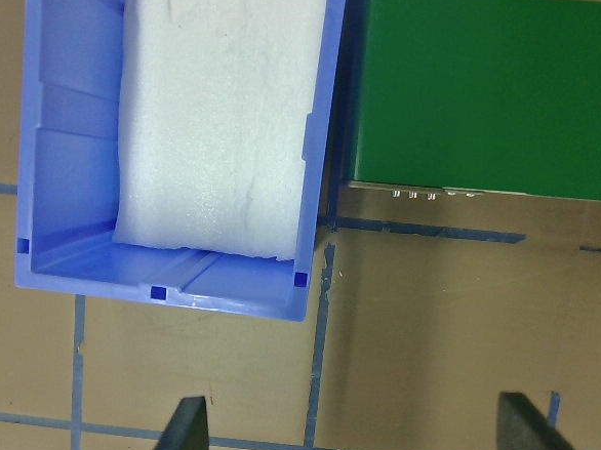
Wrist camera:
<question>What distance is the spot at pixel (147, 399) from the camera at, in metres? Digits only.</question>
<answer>0.481</answer>
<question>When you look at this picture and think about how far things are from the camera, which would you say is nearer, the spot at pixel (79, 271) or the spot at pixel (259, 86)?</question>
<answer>spot at pixel (79, 271)</answer>
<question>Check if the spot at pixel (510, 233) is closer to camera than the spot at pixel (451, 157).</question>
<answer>No</answer>
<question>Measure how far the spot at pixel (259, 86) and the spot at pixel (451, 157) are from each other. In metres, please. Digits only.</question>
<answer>0.170</answer>
